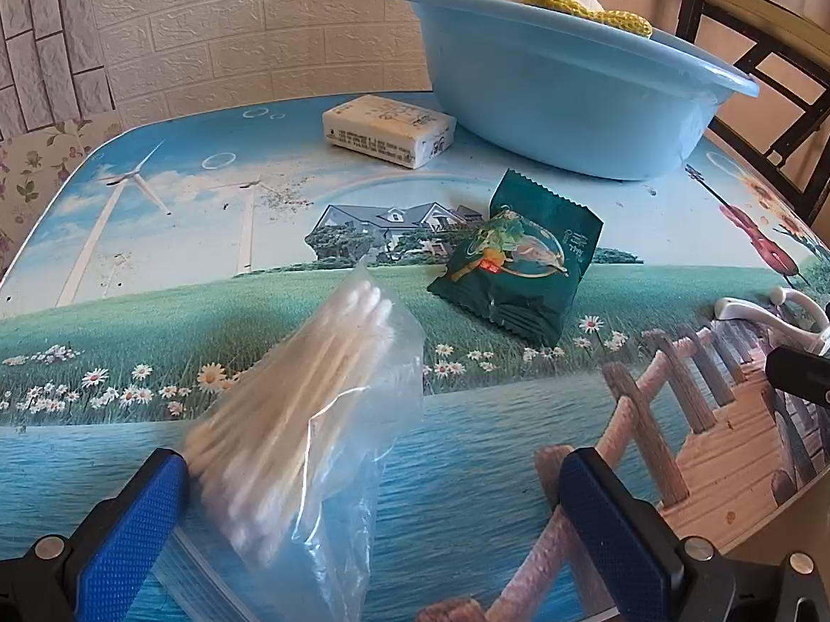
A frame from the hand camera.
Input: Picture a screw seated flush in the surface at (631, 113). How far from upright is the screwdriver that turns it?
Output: 74°
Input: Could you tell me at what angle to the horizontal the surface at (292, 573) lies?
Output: 38°
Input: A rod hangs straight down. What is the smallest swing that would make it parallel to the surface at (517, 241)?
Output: 79°
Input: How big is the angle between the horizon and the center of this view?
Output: 46°
